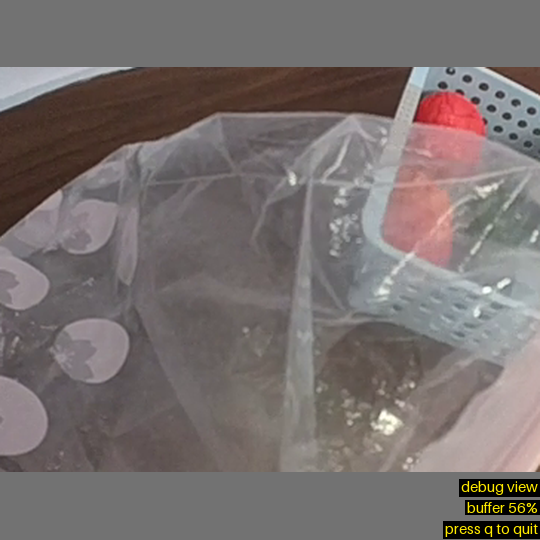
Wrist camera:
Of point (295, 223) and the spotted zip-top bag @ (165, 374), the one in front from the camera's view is the spotted zip-top bag @ (165, 374).
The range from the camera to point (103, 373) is 279 millimetres.
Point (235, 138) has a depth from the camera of 381 millimetres.
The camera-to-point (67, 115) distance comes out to 376 millimetres.
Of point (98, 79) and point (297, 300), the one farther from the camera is point (98, 79).
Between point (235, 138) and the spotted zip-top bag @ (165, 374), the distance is 192 millimetres.
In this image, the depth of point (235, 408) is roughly 279 millimetres.
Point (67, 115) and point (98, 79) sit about 50 millimetres from each other.
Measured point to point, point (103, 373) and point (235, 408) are 81 millimetres apart.
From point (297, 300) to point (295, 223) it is 58 millimetres.
